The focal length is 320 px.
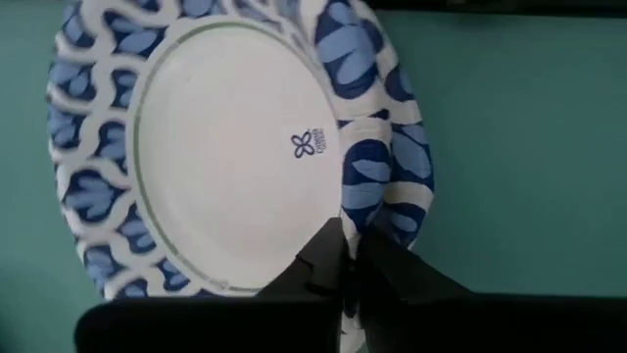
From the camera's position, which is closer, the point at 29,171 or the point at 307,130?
the point at 307,130

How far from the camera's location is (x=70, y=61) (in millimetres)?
150

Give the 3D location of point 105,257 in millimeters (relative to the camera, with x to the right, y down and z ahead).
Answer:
(-107, 40, 158)

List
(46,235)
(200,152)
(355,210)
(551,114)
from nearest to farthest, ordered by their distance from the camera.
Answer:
(355,210)
(551,114)
(200,152)
(46,235)

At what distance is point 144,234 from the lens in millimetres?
168

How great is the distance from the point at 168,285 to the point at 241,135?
0.274ft

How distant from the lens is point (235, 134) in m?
0.15

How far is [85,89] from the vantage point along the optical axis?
15.7cm

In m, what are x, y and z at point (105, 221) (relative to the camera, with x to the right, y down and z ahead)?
(-0.111, 0.022, 0.164)

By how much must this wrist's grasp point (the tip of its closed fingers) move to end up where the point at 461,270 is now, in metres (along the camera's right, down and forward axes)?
(0.052, 0.021, 0.025)

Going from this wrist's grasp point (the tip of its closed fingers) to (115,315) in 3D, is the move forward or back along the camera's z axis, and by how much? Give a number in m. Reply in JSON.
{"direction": "back", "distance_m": 0.075}

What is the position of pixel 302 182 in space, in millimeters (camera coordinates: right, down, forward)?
(-6, 2, 138)

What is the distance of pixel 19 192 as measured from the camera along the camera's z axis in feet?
0.83

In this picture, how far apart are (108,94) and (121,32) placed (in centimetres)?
3.2

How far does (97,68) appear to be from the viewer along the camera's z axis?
15.5 cm

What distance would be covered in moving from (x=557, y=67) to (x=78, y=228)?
0.23 meters

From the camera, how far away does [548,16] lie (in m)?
0.11

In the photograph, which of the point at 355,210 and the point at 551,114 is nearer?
the point at 355,210

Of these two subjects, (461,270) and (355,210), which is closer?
(355,210)

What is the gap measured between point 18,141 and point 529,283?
35.3 centimetres

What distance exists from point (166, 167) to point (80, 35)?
0.235ft

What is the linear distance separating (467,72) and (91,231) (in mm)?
193

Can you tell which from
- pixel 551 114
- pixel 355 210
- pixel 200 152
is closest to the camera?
pixel 355 210

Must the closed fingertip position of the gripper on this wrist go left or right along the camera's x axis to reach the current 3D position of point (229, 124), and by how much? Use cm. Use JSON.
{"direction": "left", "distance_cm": 5.2}

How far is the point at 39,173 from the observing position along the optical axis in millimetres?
242

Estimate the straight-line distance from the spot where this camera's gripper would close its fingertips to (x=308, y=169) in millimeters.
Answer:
37

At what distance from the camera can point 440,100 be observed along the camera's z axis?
131 mm
